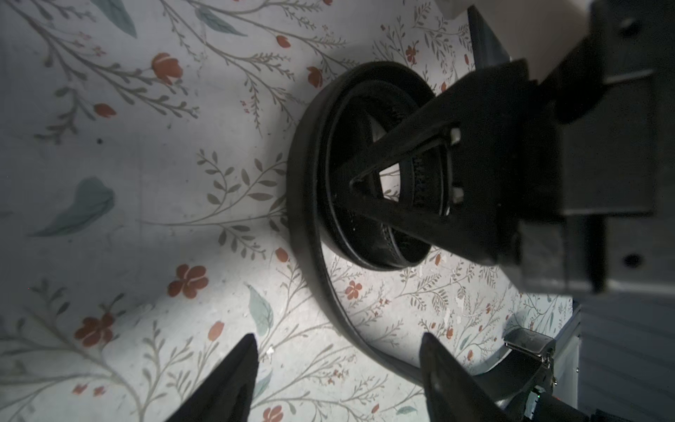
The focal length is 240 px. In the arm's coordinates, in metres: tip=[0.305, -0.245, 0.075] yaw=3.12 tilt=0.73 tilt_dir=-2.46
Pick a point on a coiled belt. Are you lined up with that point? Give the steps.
Coiled belt: pixel (303, 183)
Going straight down, the gripper lands at: (282, 298)
Gap right in the image: about 0.002 m
Gap up in the image: about 0.063 m
Image right, in the arm's axes = (cos(yaw), sin(yaw)) = (cos(3.12), sin(3.12)) = (-1.000, 0.022)
Image up, in the arm's axes = (-sin(yaw), cos(yaw)) = (-0.022, -1.000)
Move = gap right * image right + gap up * image up = 0.002 * (-1.000, 0.022) + 0.063 * (-0.022, -1.000) = (-0.003, -0.063) m
Target = tip + move = (0.305, -0.245) + (-0.003, -0.063) = (0.302, -0.308) m
Distance to move = sqrt((-0.003)^2 + (-0.063)^2) = 0.063 m
Lined up (within 0.02 m)? 0.063 >= 0.02, so no
